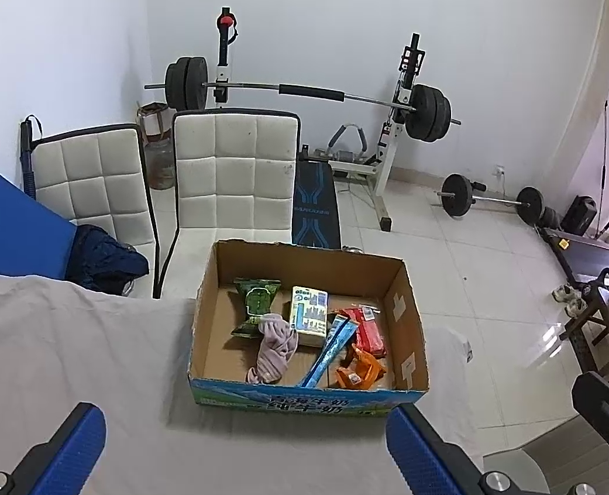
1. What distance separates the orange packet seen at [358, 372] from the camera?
Depth: 549 mm.
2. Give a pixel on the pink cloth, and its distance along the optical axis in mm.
[275, 349], 536 mm
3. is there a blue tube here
Yes.
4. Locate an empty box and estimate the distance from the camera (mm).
I don't see the empty box anywhere in the frame.
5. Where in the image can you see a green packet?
[254, 305]
